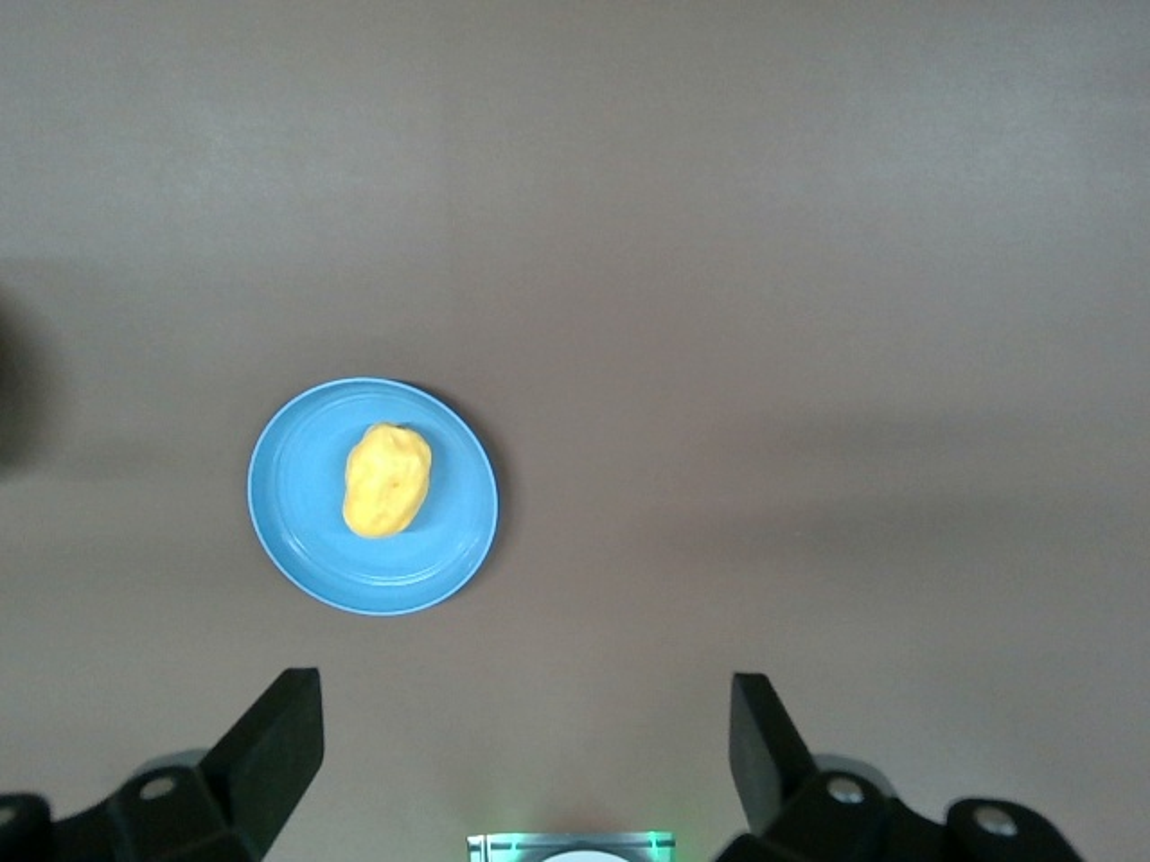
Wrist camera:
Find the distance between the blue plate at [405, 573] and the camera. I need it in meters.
The depth is 0.578 meters.
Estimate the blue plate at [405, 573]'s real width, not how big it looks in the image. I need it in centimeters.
Maybe 19.9 centimeters.
